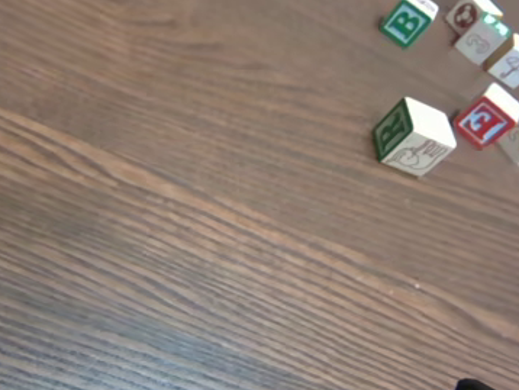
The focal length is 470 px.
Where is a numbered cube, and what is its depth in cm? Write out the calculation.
Pixel: (413, 135)
Opposite edges: (390, 164), (439, 111)
Apparent span = √((439 - 390)² + (164 - 111)²) = 72 px
Actual span ≈ 4.2 cm
Depth = focal length × actual span / apparent span = 470 × 4.2 / 72 = 27.4 cm
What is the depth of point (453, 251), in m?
0.262
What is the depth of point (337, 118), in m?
0.290
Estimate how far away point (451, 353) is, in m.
0.219
